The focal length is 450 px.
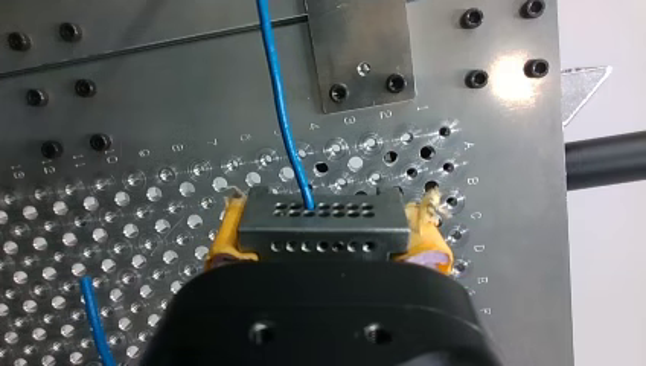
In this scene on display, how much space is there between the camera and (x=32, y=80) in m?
0.261

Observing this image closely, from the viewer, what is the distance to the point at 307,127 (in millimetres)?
256

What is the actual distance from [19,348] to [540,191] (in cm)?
34.3

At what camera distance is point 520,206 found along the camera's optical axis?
258mm

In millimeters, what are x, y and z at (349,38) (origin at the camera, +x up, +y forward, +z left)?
(79, 240, -15)

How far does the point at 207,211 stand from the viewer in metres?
0.272

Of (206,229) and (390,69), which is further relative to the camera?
(206,229)

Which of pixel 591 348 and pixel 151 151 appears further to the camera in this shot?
pixel 591 348

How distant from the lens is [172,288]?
0.935 ft

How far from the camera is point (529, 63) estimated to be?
23.9 centimetres

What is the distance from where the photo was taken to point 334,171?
261 mm

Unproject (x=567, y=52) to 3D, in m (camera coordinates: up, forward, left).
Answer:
(0.080, 0.269, -0.144)

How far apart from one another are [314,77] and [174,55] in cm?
7.8

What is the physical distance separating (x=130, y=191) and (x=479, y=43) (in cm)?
21.4

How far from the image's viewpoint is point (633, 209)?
11.29 inches

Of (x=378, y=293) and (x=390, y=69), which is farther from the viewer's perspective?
(x=390, y=69)

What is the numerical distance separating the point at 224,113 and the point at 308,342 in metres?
0.205
